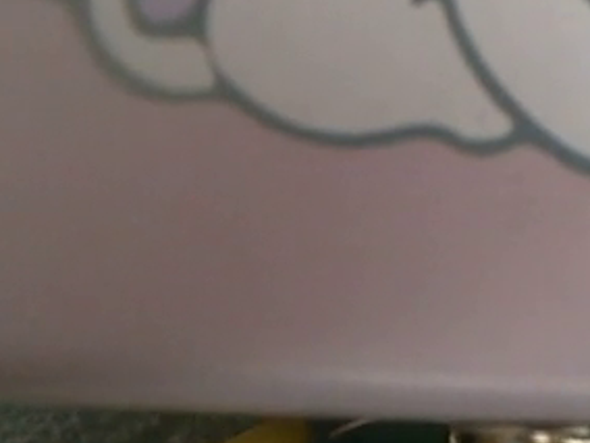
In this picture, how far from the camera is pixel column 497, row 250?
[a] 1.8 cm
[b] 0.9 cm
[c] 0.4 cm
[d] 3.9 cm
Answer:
[d]
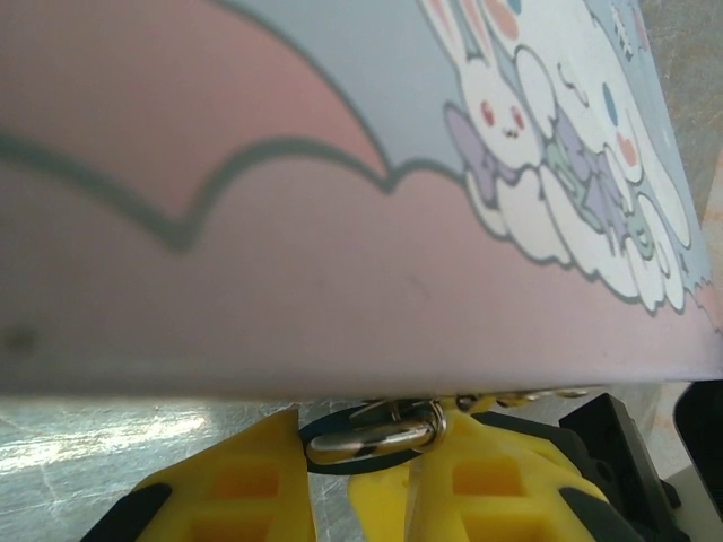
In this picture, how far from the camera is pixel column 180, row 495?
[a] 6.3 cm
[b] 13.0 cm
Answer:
[a]
